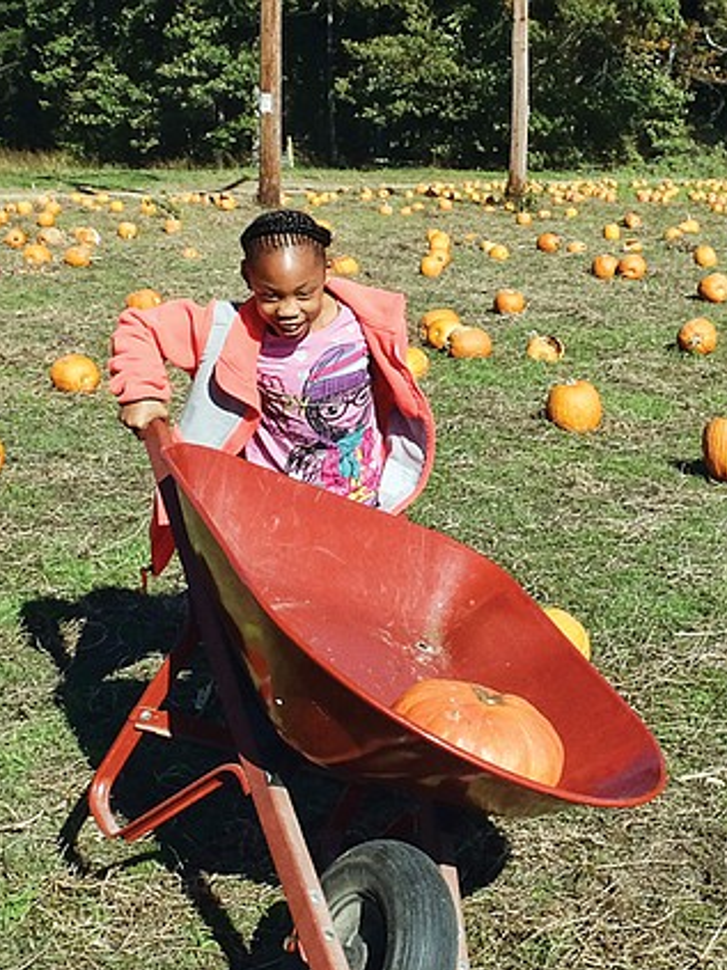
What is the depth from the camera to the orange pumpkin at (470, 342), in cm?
963.3
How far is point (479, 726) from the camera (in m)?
2.725
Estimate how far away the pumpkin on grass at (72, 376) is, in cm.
853.1
